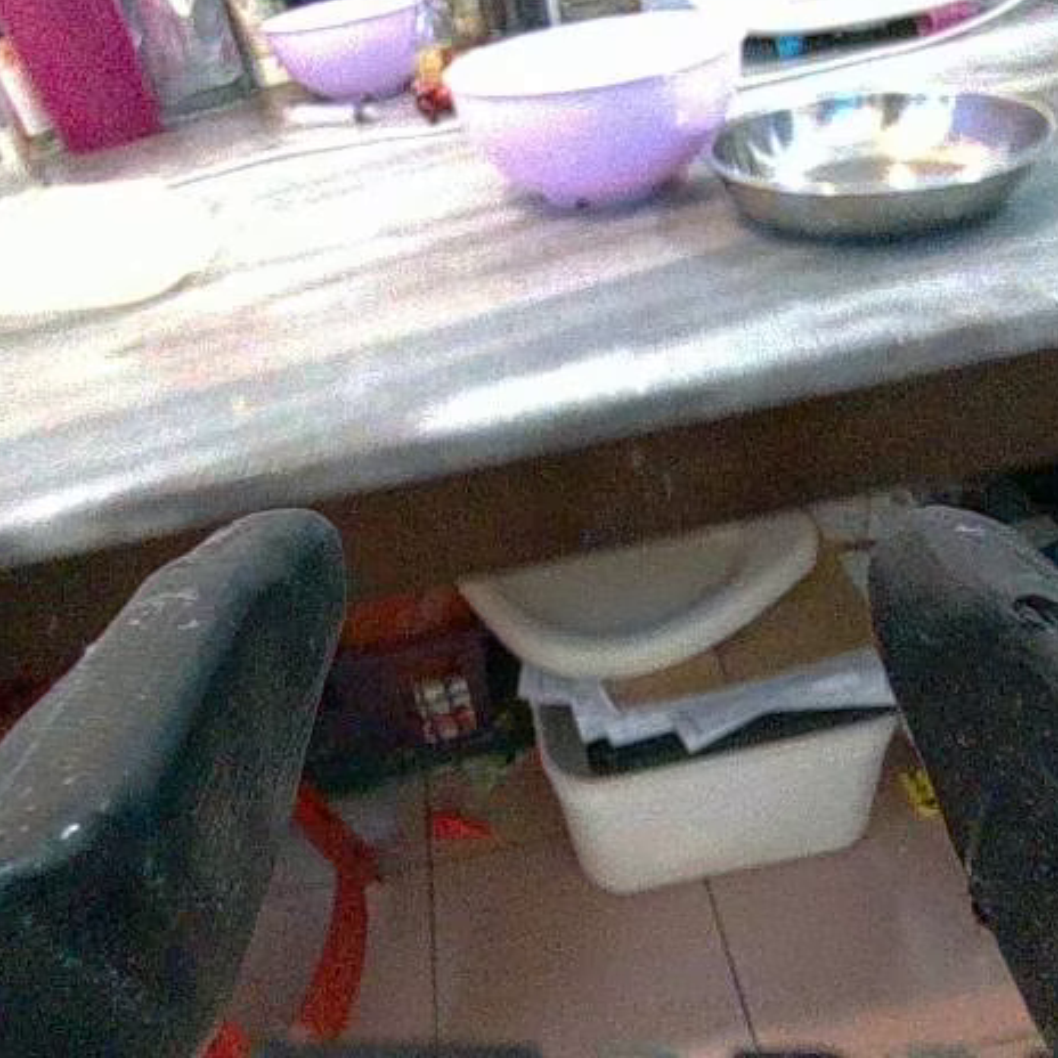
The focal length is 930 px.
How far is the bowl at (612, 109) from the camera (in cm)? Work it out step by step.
Physical size ≈ 11.8 cm
Edge pixels: (471, 138), (732, 85)
Size in pixels = √((732 − 471)² + (138 − 85)²) = 266 px
Distance = focal length × physical size ÷ size in pixels = 930 × 11.8 ÷ 266 = 41.3 cm
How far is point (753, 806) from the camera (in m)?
0.860
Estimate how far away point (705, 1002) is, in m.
0.832
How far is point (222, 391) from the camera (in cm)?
34.4
